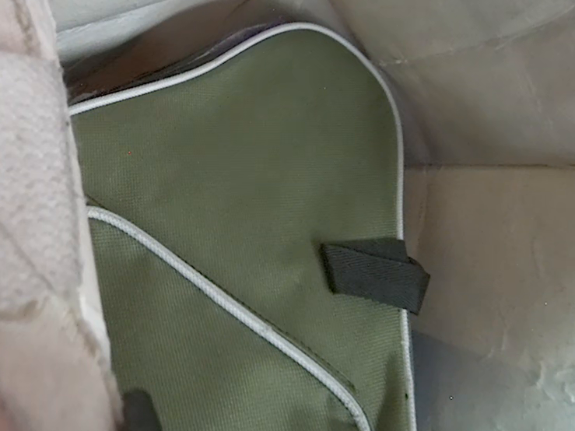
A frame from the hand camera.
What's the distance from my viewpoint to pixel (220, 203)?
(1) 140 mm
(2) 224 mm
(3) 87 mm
2
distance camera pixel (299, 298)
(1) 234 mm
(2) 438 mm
1
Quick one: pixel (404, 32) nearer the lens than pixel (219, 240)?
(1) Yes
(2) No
2
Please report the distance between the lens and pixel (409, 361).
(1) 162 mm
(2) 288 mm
2
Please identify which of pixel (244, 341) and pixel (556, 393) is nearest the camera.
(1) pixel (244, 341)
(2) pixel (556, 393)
1
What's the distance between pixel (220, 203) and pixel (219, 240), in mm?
15 mm
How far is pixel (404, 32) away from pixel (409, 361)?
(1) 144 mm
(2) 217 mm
1
